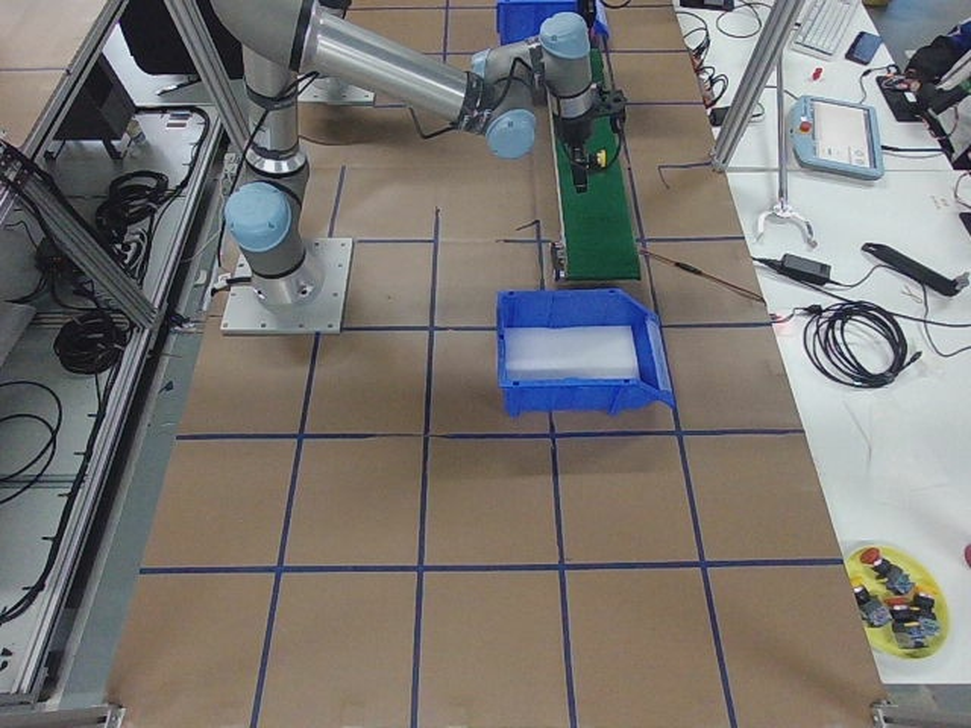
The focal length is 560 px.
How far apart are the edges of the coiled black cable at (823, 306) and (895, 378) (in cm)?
20.8
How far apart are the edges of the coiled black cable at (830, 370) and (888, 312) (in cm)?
21.2
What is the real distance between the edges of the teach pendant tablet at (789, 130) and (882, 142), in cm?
24.3
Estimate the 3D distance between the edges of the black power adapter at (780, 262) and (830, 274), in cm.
11.9
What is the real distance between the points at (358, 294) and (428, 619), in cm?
67.0
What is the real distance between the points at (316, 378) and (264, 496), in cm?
24.6
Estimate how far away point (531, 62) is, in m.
0.905
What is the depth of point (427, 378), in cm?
112.0
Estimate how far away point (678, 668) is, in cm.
86.7
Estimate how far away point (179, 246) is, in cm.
217.4
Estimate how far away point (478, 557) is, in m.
0.954
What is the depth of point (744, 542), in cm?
95.6
